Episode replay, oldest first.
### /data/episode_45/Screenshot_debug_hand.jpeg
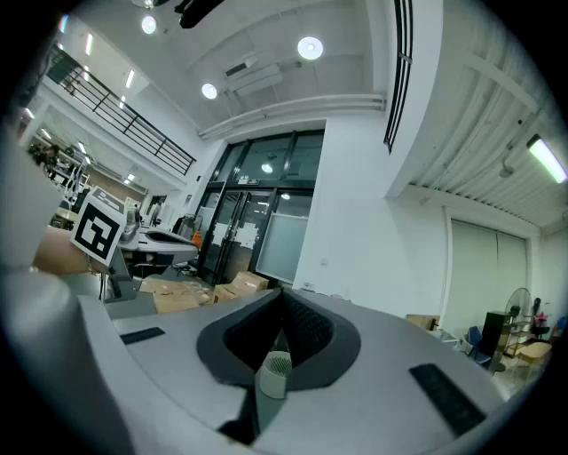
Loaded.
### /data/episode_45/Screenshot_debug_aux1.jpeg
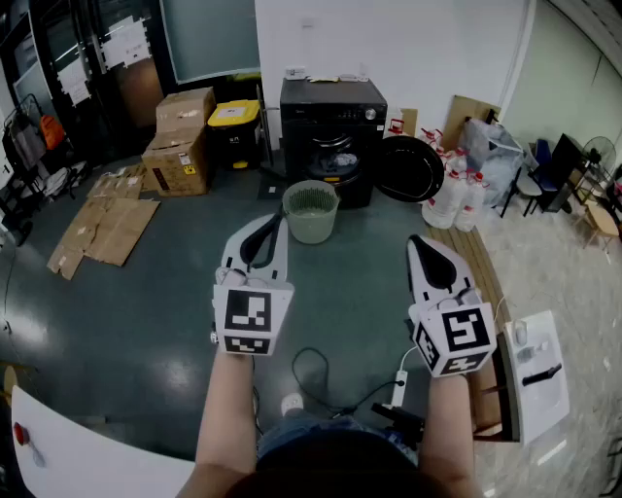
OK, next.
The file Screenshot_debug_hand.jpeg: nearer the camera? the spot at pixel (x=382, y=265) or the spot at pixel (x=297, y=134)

The spot at pixel (x=382, y=265).

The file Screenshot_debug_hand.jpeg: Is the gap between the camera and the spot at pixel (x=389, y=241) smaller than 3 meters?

Yes.

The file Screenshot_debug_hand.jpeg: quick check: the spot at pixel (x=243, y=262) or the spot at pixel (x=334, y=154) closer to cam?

The spot at pixel (x=334, y=154).

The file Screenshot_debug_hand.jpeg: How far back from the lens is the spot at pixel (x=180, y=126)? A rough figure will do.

3.2 meters.

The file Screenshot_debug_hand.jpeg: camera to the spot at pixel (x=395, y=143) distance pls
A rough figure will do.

1.2 meters.

